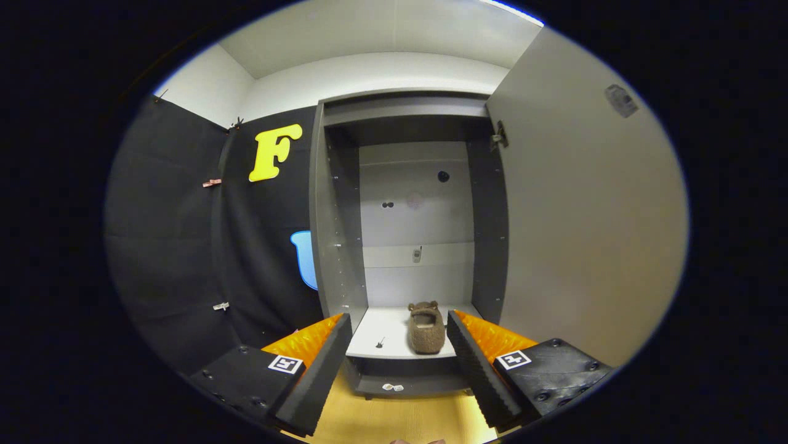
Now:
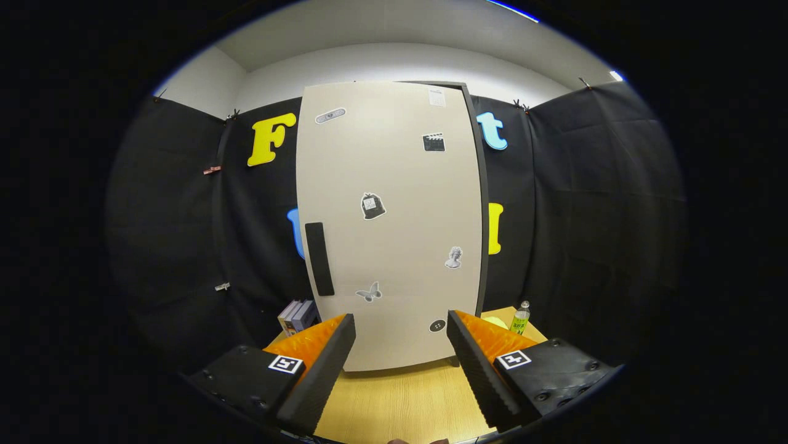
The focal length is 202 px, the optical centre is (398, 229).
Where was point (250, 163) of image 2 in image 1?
[251, 178]
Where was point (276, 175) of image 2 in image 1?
[279, 193]
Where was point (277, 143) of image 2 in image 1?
[281, 157]
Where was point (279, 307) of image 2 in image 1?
[281, 331]
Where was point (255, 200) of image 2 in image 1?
[256, 218]
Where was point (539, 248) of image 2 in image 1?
hidden
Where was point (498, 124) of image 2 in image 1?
hidden
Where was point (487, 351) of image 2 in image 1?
on the gripper
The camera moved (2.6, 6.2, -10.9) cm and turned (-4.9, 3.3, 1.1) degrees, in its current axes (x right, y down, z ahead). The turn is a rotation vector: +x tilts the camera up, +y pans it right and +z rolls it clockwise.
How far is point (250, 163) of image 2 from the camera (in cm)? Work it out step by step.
In image 1: (251, 178)
Lens distortion: too large to triangulate
Estimated depth ≈ 81.8 cm
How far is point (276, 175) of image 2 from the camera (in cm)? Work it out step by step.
In image 1: (279, 193)
Lens distortion: too large to triangulate
Estimated depth ≈ 85.3 cm
